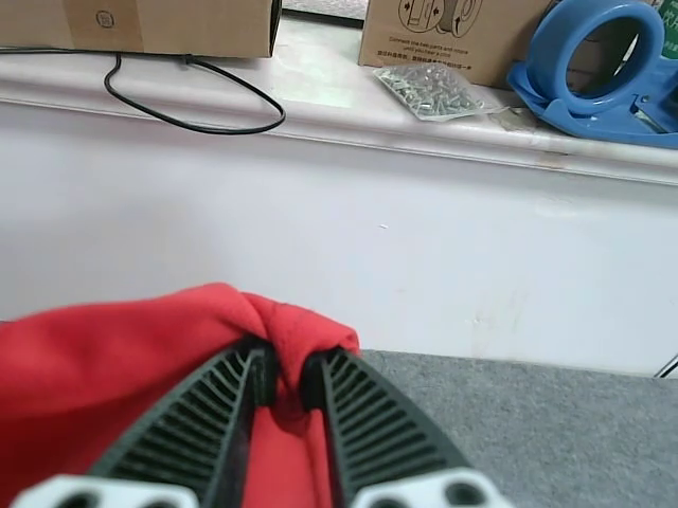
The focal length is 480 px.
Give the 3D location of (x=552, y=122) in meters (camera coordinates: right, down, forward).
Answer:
(0.158, -0.091, 0.346)

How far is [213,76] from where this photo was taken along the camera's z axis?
0.352m

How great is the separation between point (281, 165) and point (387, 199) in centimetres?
9.3

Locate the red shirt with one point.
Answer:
(159, 339)

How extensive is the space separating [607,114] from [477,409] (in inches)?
11.07

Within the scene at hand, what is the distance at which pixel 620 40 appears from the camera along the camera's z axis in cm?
34.9

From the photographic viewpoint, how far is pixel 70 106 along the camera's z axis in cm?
34.5

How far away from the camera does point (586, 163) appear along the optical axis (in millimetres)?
381

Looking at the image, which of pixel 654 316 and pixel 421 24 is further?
pixel 654 316

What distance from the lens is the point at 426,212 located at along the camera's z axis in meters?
0.414

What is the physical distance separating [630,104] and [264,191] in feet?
0.955

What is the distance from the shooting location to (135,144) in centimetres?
37.2

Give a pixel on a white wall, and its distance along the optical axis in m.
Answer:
(424, 254), 0.444 m

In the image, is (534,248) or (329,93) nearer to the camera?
(329,93)

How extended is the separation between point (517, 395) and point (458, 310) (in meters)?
0.100

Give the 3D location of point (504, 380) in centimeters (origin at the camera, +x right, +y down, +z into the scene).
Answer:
(17.6, 13.4, 49.2)

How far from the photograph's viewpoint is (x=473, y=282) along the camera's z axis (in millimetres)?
465

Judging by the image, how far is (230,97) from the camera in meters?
0.338

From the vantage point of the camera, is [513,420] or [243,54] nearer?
[243,54]
